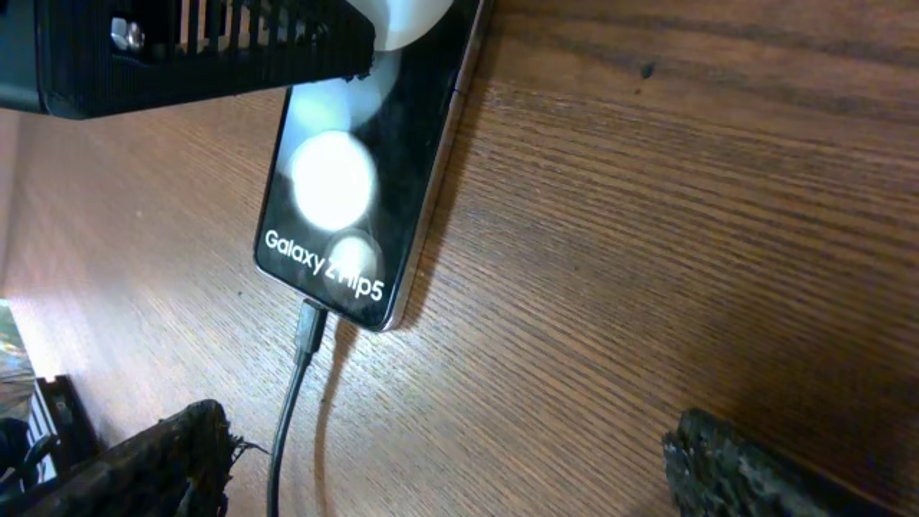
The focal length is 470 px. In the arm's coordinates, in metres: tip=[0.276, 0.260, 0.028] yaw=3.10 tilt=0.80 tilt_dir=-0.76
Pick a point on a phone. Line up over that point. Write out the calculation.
Phone: pixel (368, 127)
Spot straight below the gripper: (547, 393)
Gap right in the image ≈ -0.059 m
Gap up in the image ≈ 0.083 m
Image right, in the arm's axes = (cos(yaw), sin(yaw)) = (cos(3.10), sin(3.10)) = (-0.999, 0.042)
Image up, in the arm's axes = (-sin(yaw), cos(yaw)) = (-0.042, -0.999)
Move = gap right × image right + gap up × image up = -0.059 × (-0.999, 0.042) + 0.083 × (-0.042, -0.999) = (0.055, -0.085) m
New position = tip + move = (0.276, 0.260) + (0.055, -0.085) = (0.331, 0.175) m
Distance to move = √(0.055² + (-0.085)²) = 0.101 m
Lined up already (within 0.02 m)? 0.101 ≥ 0.02, so no
